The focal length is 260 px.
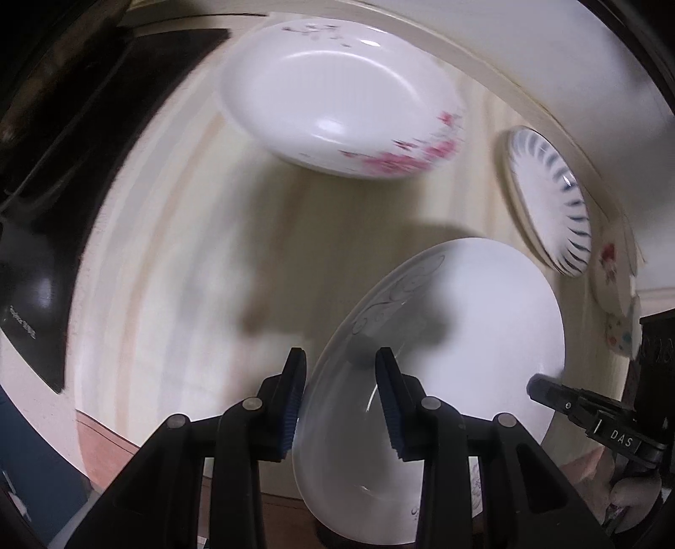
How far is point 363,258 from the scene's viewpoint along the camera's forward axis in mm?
234

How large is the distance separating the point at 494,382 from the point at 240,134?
313 mm

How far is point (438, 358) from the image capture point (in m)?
0.15

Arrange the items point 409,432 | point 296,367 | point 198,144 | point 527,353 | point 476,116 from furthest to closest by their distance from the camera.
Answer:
point 476,116 → point 198,144 → point 527,353 → point 296,367 → point 409,432

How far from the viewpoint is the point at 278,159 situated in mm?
219

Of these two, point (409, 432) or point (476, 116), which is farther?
point (476, 116)

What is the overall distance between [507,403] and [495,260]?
0.12 metres

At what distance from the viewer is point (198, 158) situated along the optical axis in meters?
0.20

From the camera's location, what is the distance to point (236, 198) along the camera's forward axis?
21.0cm

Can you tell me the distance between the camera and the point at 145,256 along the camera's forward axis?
0.19m

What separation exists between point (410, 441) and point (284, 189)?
0.22 meters

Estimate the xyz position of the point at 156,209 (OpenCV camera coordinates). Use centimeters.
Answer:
(-17.0, -7.1, 19.1)

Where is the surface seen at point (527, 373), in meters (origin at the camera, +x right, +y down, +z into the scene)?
(0.150, 0.069, 0.156)

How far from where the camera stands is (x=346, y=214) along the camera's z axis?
233mm

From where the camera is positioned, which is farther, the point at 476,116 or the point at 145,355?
the point at 476,116

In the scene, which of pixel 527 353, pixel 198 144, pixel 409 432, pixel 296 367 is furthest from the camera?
pixel 198 144

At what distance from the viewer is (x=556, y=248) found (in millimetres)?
322

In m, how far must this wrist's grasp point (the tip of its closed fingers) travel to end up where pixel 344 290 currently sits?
0.10

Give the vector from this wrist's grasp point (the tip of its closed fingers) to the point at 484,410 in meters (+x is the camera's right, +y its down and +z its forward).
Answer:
(0.111, 0.059, 0.025)

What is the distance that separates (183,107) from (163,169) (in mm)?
84

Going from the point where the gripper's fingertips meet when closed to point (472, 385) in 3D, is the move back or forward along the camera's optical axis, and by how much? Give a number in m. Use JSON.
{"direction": "forward", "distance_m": 0.025}

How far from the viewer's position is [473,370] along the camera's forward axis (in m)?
0.16

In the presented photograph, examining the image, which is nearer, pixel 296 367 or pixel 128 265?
pixel 296 367

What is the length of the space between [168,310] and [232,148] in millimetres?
162

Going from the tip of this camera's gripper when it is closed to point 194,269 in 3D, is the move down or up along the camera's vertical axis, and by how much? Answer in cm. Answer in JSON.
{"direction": "up", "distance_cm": 4.9}

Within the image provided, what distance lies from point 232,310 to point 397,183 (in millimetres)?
201

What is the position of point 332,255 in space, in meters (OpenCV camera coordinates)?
(-0.005, -0.026, 0.228)
